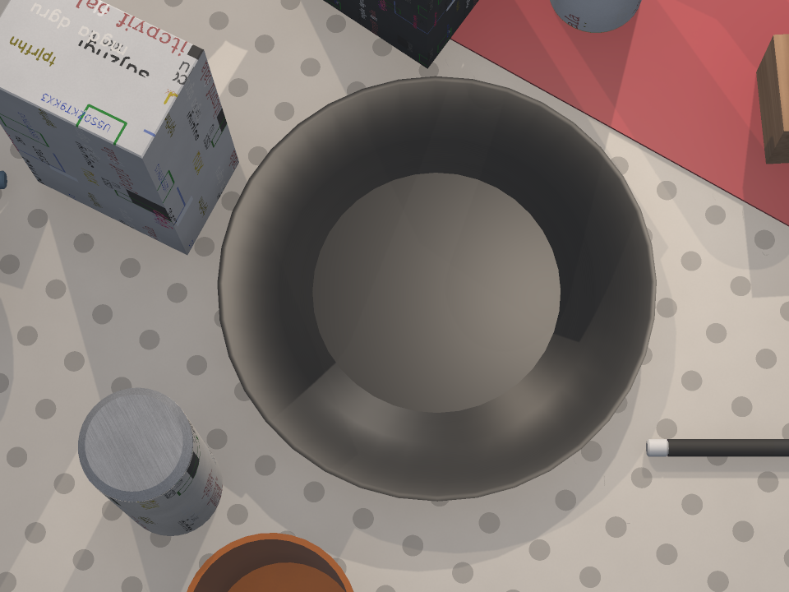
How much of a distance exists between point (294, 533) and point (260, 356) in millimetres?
94

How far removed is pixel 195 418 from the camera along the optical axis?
3.247 ft

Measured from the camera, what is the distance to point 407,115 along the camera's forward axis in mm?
1014

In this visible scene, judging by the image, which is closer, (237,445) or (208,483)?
(208,483)

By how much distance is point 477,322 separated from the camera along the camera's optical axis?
0.996 metres

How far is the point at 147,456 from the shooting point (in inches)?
33.44

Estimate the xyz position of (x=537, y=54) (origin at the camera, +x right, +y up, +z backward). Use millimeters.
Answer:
(80, 134, -1035)

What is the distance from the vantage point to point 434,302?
0.999m

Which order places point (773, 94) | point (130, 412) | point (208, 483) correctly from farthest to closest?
point (773, 94), point (208, 483), point (130, 412)

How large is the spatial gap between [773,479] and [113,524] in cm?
34.7

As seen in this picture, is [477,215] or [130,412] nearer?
[130,412]

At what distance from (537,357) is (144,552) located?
0.231 m

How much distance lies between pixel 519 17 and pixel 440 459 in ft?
0.838

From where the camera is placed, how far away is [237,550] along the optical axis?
2.890 ft

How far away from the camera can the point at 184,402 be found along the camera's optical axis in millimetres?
992

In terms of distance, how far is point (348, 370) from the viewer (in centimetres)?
99.1

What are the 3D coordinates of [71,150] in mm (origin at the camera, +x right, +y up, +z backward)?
(-157, 71, -908)
